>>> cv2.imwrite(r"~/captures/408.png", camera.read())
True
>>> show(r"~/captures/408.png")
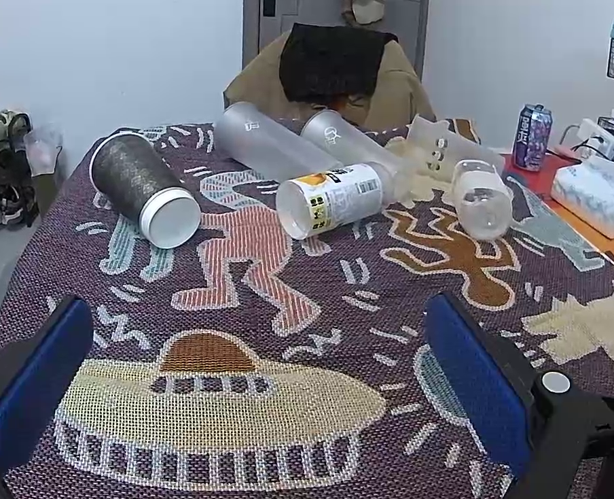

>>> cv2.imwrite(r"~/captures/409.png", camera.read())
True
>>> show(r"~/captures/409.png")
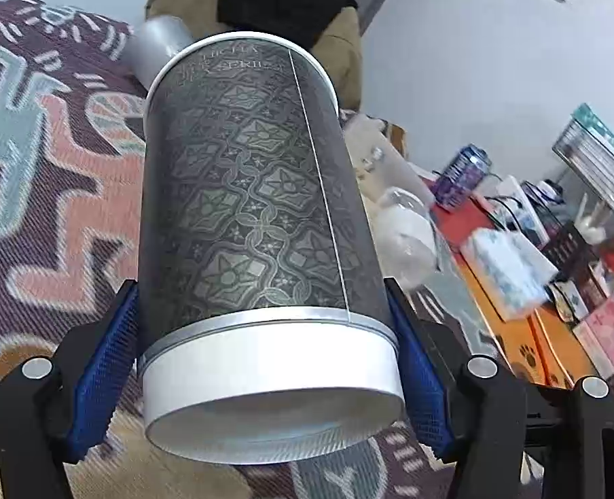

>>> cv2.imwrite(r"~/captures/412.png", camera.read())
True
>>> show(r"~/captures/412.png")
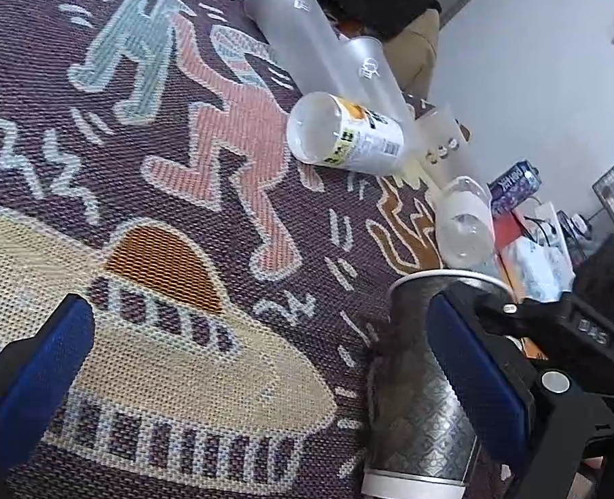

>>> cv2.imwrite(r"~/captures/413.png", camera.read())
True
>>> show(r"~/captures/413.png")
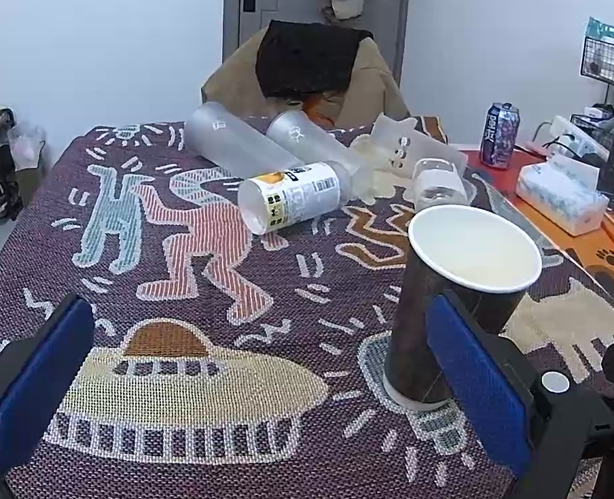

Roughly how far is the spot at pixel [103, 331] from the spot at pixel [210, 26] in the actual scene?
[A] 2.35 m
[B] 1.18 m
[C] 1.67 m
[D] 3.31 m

C

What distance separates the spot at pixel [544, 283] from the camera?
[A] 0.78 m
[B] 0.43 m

B

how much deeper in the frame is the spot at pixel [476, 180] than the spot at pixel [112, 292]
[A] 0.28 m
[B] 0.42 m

A

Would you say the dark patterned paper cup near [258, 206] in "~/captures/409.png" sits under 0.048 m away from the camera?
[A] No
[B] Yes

A

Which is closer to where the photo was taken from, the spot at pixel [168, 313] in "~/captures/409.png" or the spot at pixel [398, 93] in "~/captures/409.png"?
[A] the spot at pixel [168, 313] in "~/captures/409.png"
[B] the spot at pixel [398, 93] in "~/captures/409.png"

A

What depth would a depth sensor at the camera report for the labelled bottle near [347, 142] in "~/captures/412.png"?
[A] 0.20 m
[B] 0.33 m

B

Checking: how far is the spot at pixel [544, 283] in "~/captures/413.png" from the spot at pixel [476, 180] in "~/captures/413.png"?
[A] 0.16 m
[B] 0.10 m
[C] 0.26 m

C

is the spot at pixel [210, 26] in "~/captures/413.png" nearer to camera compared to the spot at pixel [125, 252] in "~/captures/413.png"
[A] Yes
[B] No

B

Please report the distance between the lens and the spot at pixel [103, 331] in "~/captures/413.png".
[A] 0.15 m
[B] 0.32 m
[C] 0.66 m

B

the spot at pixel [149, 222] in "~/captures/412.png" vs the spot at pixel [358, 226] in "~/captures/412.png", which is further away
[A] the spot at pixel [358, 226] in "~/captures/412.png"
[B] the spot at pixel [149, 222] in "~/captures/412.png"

A

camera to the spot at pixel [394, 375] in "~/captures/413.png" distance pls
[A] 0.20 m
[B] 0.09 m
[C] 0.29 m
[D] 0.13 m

C

